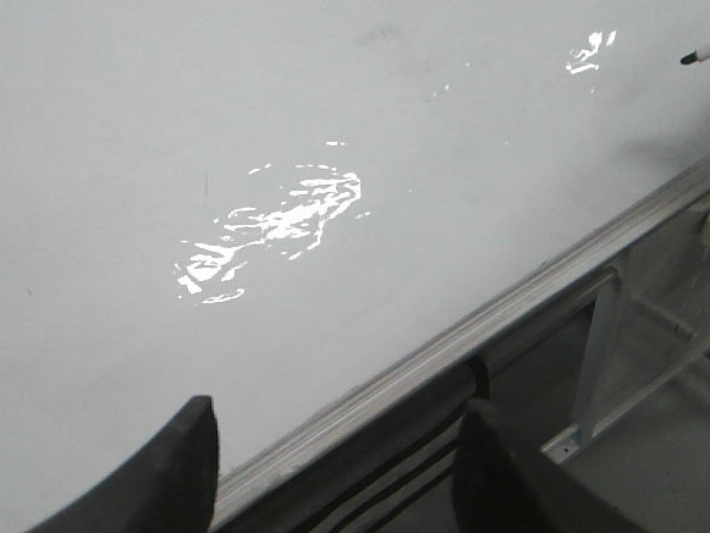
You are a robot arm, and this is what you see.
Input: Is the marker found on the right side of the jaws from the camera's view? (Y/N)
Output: Y
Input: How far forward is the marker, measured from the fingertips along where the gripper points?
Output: 22.5 cm forward.
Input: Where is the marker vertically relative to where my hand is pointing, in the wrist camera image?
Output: About 6.5 cm up.
